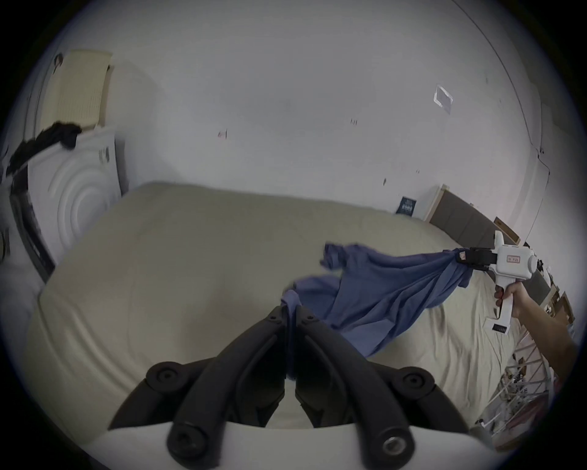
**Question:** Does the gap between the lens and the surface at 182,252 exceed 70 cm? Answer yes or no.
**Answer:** No.

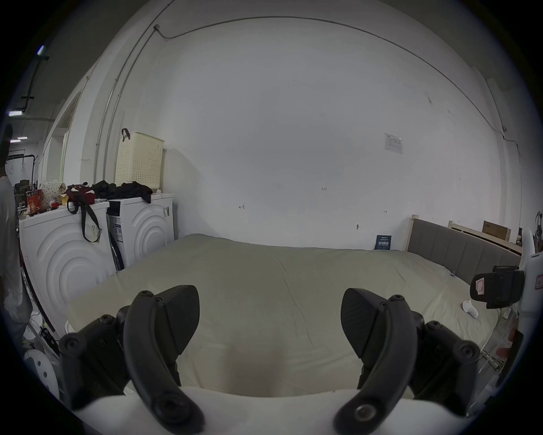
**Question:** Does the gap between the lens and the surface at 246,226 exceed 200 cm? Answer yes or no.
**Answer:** No.

